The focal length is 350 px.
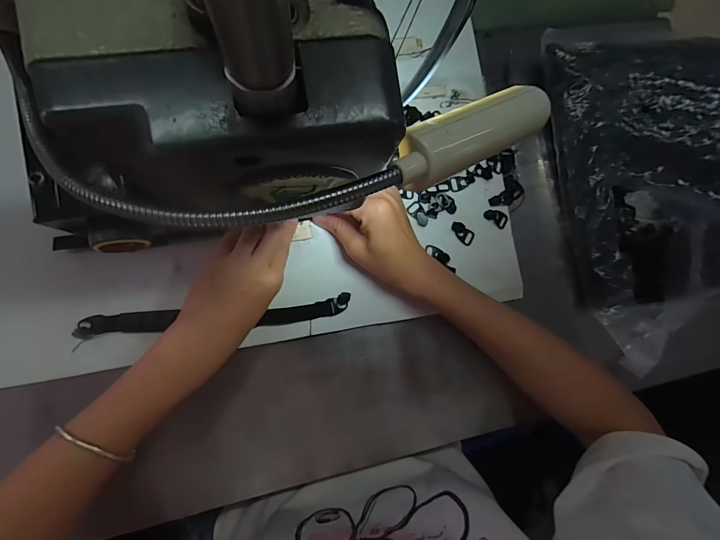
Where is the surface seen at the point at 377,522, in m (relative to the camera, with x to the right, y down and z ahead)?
(0.016, 0.228, 0.315)

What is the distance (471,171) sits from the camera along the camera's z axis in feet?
1.180

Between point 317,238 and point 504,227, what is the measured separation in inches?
7.59

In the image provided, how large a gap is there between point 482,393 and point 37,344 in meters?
0.428

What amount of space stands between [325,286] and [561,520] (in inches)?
10.40

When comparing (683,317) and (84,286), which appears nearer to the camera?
(84,286)

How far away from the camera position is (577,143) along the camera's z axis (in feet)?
1.165

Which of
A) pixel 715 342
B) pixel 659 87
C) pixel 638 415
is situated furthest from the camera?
pixel 715 342

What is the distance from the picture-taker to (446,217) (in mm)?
354

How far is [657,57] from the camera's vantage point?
0.344 m

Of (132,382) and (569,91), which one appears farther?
(569,91)

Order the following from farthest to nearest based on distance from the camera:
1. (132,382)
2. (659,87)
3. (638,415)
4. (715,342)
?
(715,342), (659,87), (638,415), (132,382)

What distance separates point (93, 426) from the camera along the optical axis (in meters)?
0.240

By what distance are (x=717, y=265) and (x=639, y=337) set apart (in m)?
0.106

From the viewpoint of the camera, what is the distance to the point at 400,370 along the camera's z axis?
1.117 feet

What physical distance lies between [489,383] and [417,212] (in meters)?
0.214

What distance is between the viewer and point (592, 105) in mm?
349

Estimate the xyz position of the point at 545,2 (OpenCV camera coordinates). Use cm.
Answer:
(21.5, -30.9, 40.5)

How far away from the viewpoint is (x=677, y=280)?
331 mm

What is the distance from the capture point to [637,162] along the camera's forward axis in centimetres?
35.4

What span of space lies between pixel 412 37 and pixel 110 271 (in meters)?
0.368

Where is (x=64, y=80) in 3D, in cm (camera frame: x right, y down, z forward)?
(-8.4, -5.4, 10.0)

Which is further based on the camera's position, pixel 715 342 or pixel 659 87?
pixel 715 342
